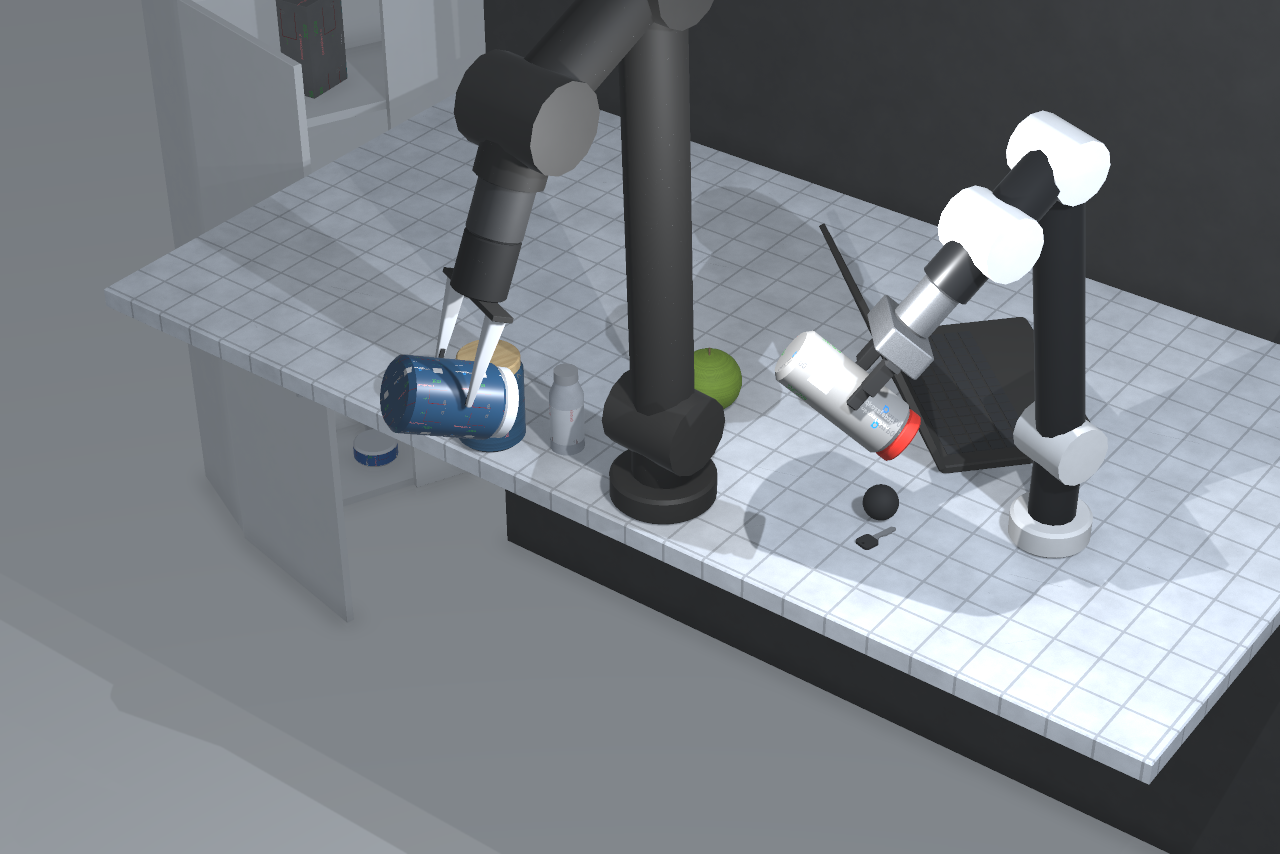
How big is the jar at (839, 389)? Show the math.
Physical size ≈ 16.0 cm
Opposite edges: (786, 348), (908, 443)
Size in pixels = √((908 - 786)² + (443 - 348)²) = 155 px
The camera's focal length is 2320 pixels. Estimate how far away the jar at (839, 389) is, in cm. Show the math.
Distance from the camera = focal length · physical size / size in pixels = 2320 · 16.0 / 155 = 239.5 cm
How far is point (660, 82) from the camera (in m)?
2.414
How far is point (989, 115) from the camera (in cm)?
315.8
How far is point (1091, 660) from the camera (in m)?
2.527
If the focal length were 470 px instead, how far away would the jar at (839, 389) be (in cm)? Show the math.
Distance from the camera = focal length · physical size / size in pixels = 470 · 16.0 / 155 = 48.5 cm
